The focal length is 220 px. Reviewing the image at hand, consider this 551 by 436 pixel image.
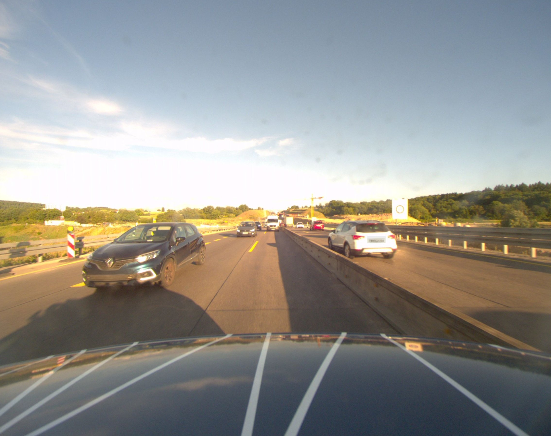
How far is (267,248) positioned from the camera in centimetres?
1340

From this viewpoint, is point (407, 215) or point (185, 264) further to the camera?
point (407, 215)

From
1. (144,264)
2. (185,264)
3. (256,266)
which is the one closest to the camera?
(144,264)

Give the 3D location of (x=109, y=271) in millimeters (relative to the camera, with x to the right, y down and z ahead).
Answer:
(-3430, 1100, 4437)

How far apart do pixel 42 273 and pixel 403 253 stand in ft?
39.5

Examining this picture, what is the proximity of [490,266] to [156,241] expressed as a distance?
11579mm

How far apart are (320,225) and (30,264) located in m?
29.5

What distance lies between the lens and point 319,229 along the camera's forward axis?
109 ft

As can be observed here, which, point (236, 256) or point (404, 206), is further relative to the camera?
point (404, 206)

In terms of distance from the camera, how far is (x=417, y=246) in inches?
262

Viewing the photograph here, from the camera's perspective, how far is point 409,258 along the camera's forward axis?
6455 mm

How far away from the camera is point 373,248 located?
6620mm

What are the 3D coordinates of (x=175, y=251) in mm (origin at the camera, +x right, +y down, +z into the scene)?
(-2685, 896, 5832)

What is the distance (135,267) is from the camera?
4596 mm

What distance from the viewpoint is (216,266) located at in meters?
8.32

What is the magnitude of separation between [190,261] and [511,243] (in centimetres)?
1246

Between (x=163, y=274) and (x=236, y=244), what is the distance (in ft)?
35.2

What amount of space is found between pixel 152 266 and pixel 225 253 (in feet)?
21.6

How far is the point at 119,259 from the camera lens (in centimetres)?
471

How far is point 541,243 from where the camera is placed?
828cm

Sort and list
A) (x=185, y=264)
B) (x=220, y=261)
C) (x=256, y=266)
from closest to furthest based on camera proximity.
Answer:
(x=185, y=264) → (x=256, y=266) → (x=220, y=261)

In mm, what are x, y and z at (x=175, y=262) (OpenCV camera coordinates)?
(-2844, 1259, 6158)

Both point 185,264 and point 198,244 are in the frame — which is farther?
point 198,244
